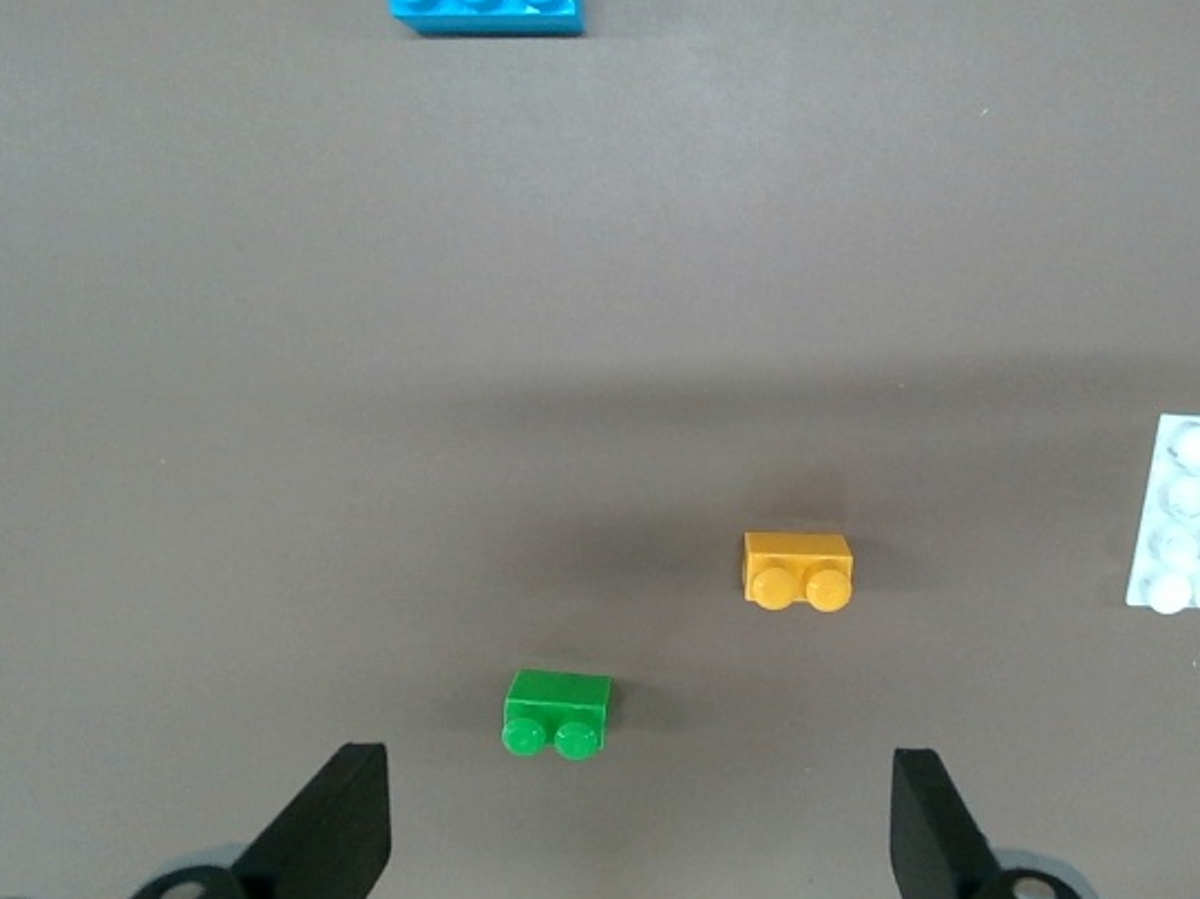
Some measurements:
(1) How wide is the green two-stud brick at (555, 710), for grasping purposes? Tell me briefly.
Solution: 6.3 centimetres, roughly.
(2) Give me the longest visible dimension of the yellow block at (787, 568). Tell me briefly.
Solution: Roughly 6.4 centimetres.
